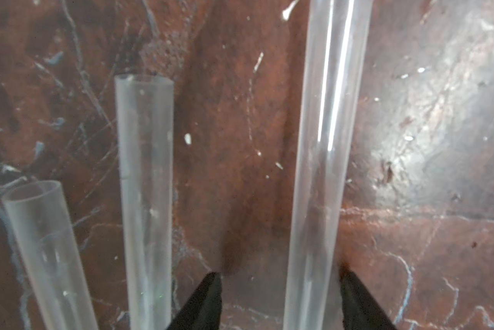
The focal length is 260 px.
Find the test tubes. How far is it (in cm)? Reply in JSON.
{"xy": [330, 147], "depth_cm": 8.2}
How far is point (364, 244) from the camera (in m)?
0.092
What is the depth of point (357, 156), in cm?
8.4
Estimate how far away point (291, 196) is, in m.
0.090
